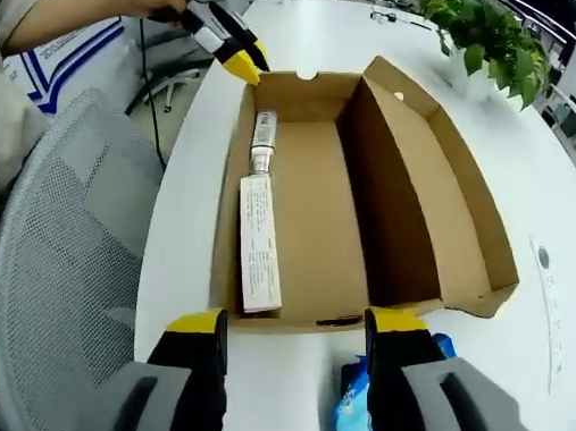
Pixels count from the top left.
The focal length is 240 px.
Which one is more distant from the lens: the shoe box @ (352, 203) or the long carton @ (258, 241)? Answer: The shoe box
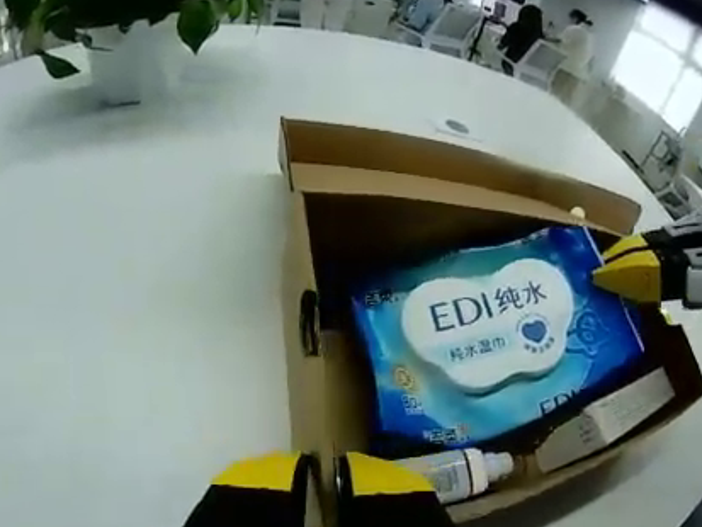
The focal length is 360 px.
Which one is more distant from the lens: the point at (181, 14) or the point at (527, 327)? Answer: The point at (181, 14)
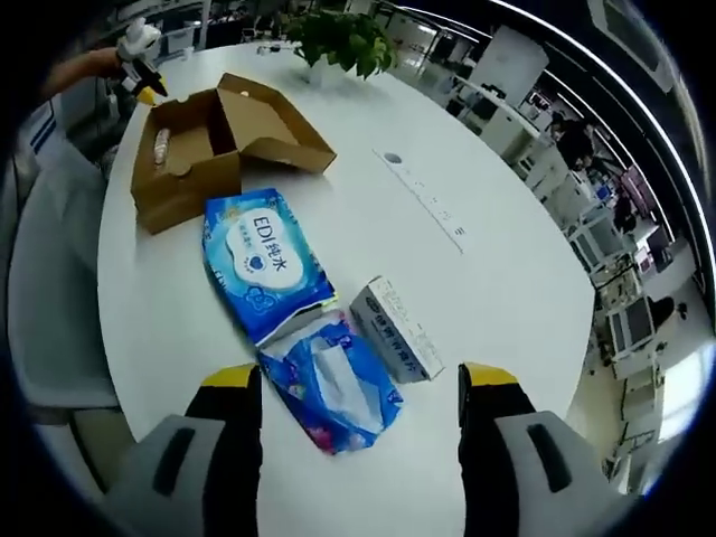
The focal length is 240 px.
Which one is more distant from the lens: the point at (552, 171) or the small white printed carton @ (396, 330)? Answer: The point at (552, 171)
